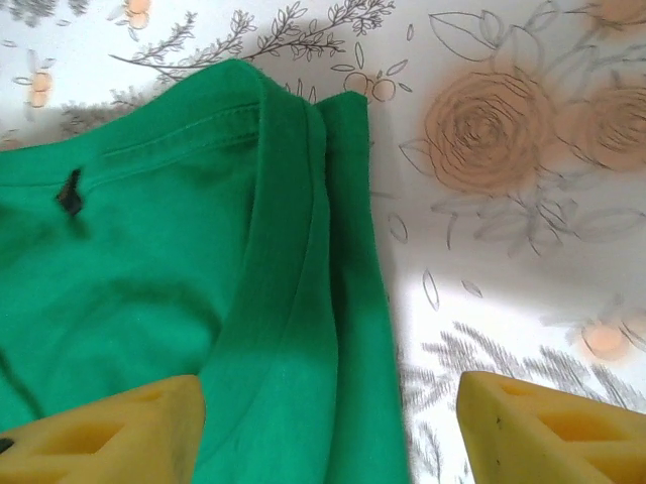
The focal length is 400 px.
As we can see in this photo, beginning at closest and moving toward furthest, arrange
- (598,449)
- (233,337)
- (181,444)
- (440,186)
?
(598,449) → (181,444) → (233,337) → (440,186)

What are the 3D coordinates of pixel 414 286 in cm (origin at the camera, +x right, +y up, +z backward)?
(3.1, -1.6, -13.9)

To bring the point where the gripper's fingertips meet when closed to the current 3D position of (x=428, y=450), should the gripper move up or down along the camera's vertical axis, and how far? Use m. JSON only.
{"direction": "down", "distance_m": 0.039}

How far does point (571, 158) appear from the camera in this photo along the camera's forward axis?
126 mm

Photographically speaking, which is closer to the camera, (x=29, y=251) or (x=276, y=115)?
(x=276, y=115)

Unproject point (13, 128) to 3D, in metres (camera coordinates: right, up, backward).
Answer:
(-0.150, 0.054, -0.187)

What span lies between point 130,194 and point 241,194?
42 millimetres

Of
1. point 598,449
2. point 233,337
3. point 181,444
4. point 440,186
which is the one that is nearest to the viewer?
point 598,449

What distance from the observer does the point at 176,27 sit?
0.16 meters

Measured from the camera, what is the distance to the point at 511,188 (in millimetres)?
130

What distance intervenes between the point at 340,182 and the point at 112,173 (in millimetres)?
81

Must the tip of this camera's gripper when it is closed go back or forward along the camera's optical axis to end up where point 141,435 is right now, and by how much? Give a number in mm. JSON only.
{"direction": "back", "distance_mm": 28}

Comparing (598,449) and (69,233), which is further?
(69,233)

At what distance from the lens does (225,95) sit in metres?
0.13

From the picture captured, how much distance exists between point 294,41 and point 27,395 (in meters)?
0.17

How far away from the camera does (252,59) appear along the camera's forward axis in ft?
0.51

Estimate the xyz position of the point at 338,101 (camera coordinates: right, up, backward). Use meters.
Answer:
(0.004, 0.049, -0.137)

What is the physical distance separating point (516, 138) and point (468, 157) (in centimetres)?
1.6

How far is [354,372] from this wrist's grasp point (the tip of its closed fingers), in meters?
0.04

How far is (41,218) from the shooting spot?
153 mm

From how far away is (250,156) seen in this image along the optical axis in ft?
0.42

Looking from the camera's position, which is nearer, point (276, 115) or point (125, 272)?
point (276, 115)

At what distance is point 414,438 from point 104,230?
0.14 m

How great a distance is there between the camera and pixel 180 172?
0.437ft

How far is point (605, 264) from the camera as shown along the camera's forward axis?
12.4cm

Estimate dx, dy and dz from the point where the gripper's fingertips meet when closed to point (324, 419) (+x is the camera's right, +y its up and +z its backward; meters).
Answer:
(-0.002, -0.021, -0.031)
